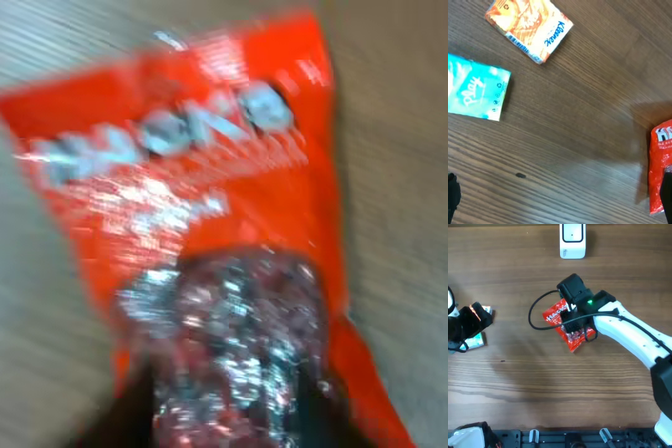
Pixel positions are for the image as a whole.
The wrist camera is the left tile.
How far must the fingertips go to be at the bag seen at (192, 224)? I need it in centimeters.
4.5 centimeters
